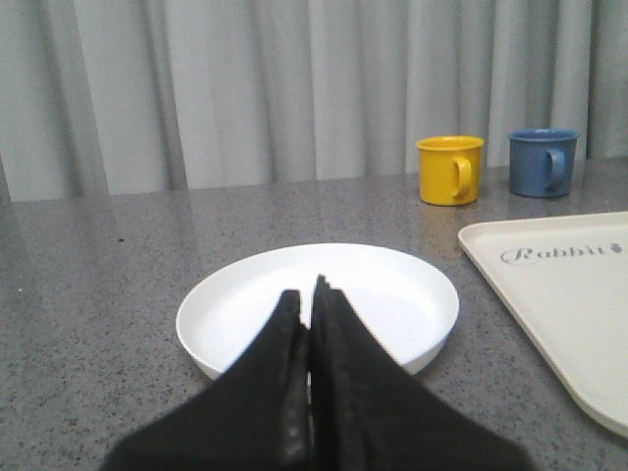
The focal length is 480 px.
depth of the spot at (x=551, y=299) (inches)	13.0
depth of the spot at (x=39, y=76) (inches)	26.3
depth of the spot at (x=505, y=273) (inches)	14.8
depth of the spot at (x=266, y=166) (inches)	28.2
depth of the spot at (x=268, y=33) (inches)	26.2
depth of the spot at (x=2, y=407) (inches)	10.7
